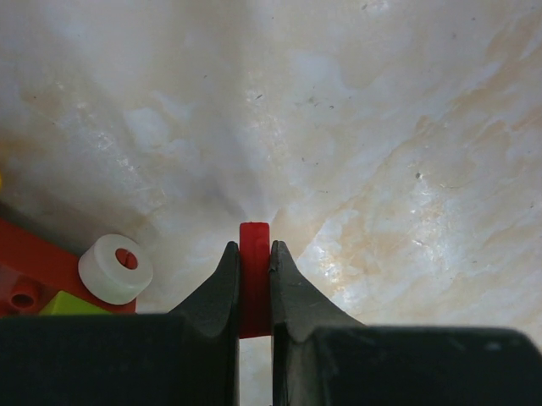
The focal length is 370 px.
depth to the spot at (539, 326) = 272mm
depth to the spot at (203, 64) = 124mm
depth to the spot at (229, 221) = 162mm
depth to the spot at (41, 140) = 126mm
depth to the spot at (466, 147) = 167mm
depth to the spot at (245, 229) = 133mm
